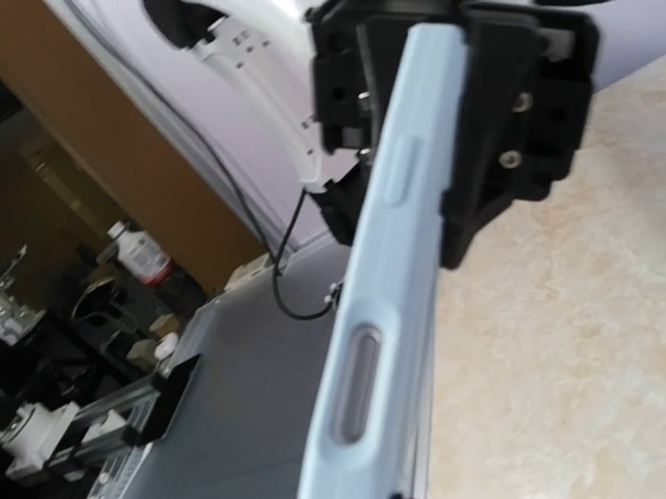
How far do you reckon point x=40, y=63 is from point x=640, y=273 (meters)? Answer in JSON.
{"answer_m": 1.73}

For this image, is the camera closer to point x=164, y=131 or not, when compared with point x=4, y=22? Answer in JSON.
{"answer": true}

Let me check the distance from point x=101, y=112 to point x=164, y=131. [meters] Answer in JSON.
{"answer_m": 0.98}

